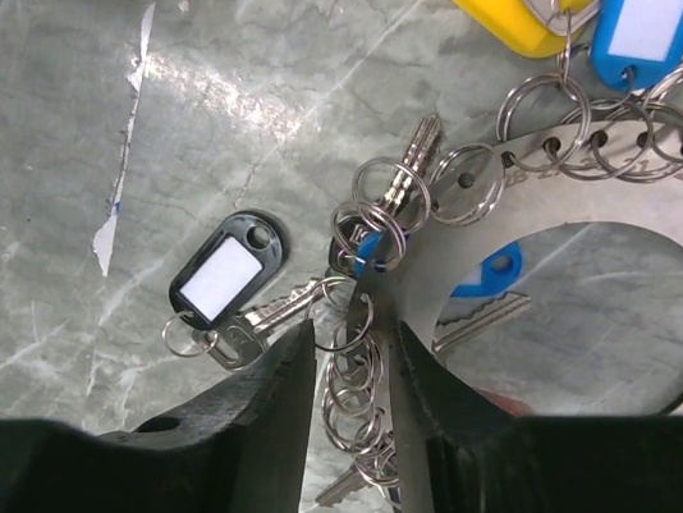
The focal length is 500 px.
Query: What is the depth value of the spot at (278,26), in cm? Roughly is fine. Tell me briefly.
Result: From the lens, the spot at (278,26) is about 13 centimeters away.
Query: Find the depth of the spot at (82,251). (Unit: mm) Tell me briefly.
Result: The spot at (82,251) is at a depth of 169 millimeters.
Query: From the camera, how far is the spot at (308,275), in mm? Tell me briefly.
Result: The spot at (308,275) lies at roughly 159 millimeters from the camera.
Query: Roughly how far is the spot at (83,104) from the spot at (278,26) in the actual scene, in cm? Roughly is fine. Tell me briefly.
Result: The Euclidean distance from the spot at (83,104) to the spot at (278,26) measures 6 centimeters.
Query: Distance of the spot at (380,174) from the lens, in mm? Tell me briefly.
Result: The distance from the camera to the spot at (380,174) is 141 millimeters.
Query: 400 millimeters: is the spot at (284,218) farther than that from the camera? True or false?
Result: false
